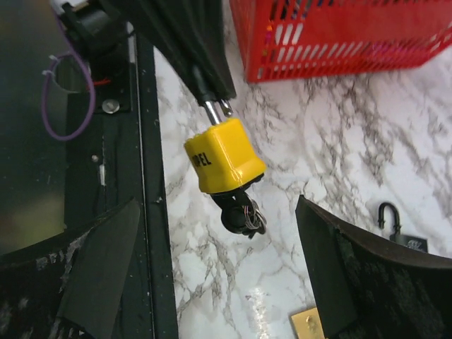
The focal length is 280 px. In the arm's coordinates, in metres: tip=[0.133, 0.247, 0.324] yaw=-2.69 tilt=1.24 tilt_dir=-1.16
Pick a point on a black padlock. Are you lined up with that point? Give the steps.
Black padlock: pixel (404, 238)
Spot straight below the gripper: (203, 254)
Gap right in the picture ≈ 0.322 m
Gap up in the picture ≈ 0.020 m
Picture right, in the arm's axes = (cos(yaw), sin(yaw)) = (cos(-2.69), sin(-2.69)) = (-0.900, -0.436)
Picture up, in the arm's axes = (-sin(yaw), cos(yaw)) = (0.436, -0.900)
Move = gap right × picture right + gap up × picture up = 0.322 × (-0.900, -0.436) + 0.020 × (0.436, -0.900) = (-0.281, -0.158) m
Target = tip + move = (0.133, 0.247) + (-0.281, -0.158) = (-0.148, 0.089) m
Length of the move = √((-0.281)² + (-0.158)²) = 0.322 m
Lined up (within 0.02 m)? 0.322 ≥ 0.02, so no
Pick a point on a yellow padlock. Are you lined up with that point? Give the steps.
Yellow padlock: pixel (227, 164)
Spot straight below the gripper: (203, 254)
Gap right in the picture ≈ 0.004 m
Gap up in the picture ≈ 0.020 m
Picture right, in the arm's axes = (cos(yaw), sin(yaw)) = (cos(-2.69), sin(-2.69)) = (-0.900, -0.436)
Picture up, in the arm's axes = (-sin(yaw), cos(yaw)) = (0.436, -0.900)
Move = gap right × picture right + gap up × picture up = 0.004 × (-0.900, -0.436) + 0.020 × (0.436, -0.900) = (0.005, -0.020) m
Target = tip + move = (0.133, 0.247) + (0.005, -0.020) = (0.138, 0.227) m
Length of the move = √(0.005² + (-0.020)²) = 0.021 m
Lined up (within 0.02 m)? 0.021 ≥ 0.02, so no
